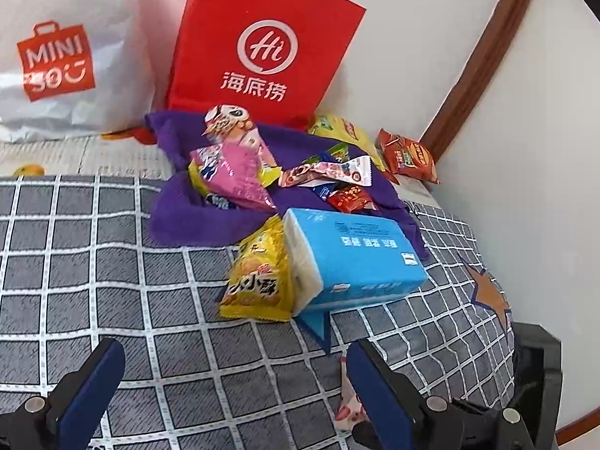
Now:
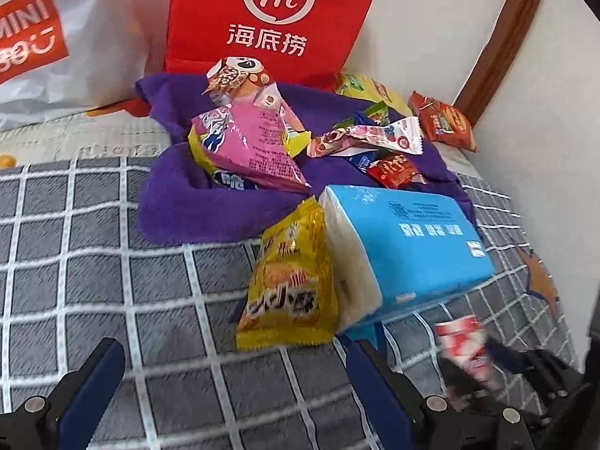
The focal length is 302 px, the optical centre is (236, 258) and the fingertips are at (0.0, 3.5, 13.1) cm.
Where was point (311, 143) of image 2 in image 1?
[282, 175]
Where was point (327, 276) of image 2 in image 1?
[285, 271]
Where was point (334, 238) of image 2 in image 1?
[291, 245]
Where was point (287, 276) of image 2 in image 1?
[257, 267]
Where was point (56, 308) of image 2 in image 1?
[89, 283]
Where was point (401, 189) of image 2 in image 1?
[352, 213]
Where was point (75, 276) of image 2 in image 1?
[103, 262]
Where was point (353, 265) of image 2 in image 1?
[304, 265]
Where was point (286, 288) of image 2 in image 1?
[255, 275]
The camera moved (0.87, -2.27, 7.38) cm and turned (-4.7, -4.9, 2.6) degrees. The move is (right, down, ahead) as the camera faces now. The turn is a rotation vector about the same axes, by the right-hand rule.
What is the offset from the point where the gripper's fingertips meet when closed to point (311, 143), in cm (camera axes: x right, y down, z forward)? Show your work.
In image 1: (282, 175)
Lens distortion: small
With the camera's turn undone = (282, 175) rotated by (4.7, 4.9, -2.6) degrees = (306, 143)
Disparity in x = 306 - 311 = -5 px, too small to triangulate
Depth by eye: about 30.5 cm
Right of the camera: about 8.2 cm
Down from the camera: about -12.6 cm
From the fingertips = (right, down, depth) - fingertips = (8.2, -12.6, 30.5) - (0.0, 3.5, 13.1) = (8.2, -16.1, 17.4) cm
Would the fingertips close on that exact spot? no
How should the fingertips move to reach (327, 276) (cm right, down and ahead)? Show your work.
In image 1: (285, 271)
Lens distortion: small
With the camera's turn undone = (285, 271) rotated by (4.7, 4.9, -2.6) degrees = (312, 243)
Disparity in y = 243 - 276 = -33 px
Pixels from centre = 243 - 258 = -15 px
Depth = (focal length * move down - pixels from centre * move ahead) / disparity = (302 * (-2.27) - (-15) * 7.38) / (-33) = (-685.54 - (-110.7)) / (-33) = -574.84 / (-33) = 17.4 cm
Right of the camera: about 5.4 cm
Down from the camera: about 1.1 cm
From the fingertips = (right, down, depth) - fingertips = (5.4, 1.1, 17.4) - (0.0, 3.5, 13.1) = (5.4, -2.4, 4.3) cm
Would the fingertips close on that exact spot? no
